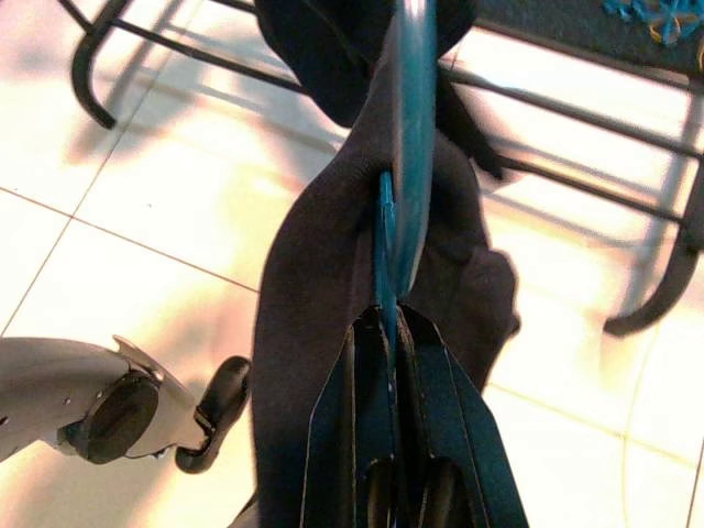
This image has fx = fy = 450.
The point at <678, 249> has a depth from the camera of sixty-eight centimetres.
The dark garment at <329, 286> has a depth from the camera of thirteen centimetres.
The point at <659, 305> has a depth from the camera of sixty-seven centimetres.
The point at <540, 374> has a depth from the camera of seventy-two centimetres.
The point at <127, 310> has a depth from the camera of eighty-one centimetres.
